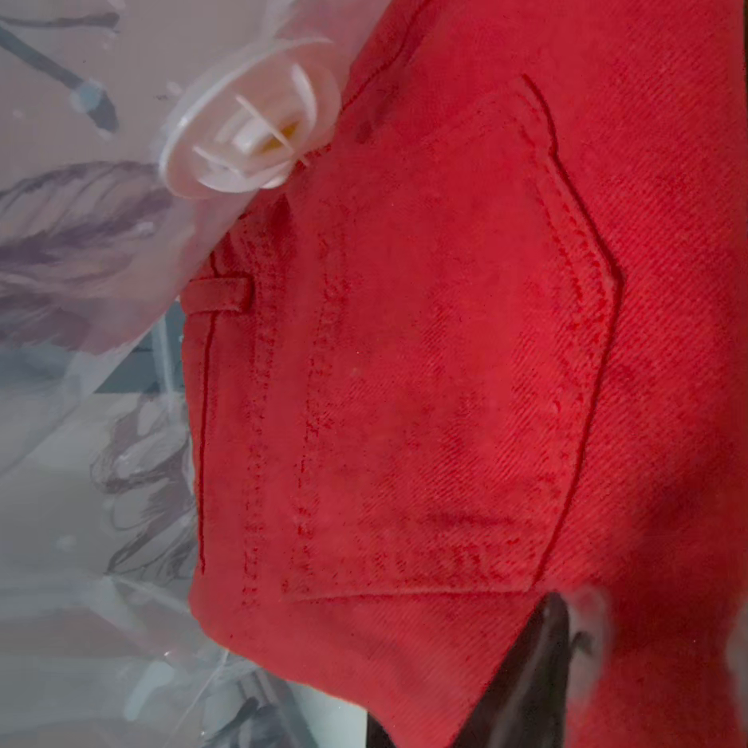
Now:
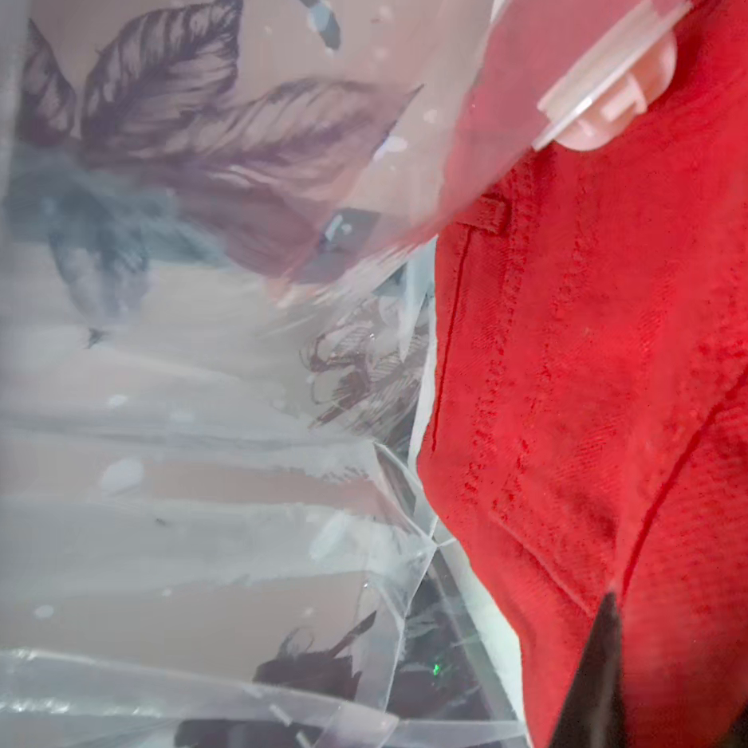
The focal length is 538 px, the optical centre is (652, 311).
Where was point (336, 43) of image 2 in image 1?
[112, 124]
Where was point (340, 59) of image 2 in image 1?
[119, 141]
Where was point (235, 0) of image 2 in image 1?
out of view
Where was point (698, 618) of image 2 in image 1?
moved
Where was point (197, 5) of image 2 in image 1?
out of view
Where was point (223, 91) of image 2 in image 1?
out of view
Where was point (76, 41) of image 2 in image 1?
out of view
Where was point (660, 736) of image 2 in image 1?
on the gripper
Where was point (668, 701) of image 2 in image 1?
on the gripper
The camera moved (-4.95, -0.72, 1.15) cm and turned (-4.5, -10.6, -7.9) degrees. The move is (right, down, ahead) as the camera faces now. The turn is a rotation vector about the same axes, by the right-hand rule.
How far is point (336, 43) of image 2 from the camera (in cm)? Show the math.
Match in image 1: (112, 124)
Lens distortion: small, but non-square pixels can throw off triangulation
Depth ≈ 55.4 cm
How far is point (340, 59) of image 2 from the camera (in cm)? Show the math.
Match in image 1: (119, 141)
Lens distortion: small, but non-square pixels can throw off triangulation
Depth ≈ 55.8 cm
